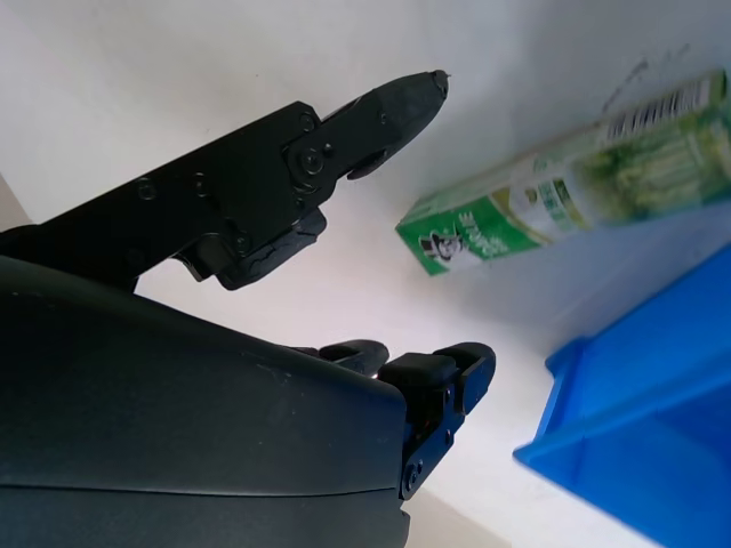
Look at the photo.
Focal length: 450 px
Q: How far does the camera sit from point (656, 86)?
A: approximately 166 millimeters
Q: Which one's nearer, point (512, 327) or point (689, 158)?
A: point (689, 158)
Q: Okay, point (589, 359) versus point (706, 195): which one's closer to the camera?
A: point (706, 195)
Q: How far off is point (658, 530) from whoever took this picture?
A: approximately 240 millimeters
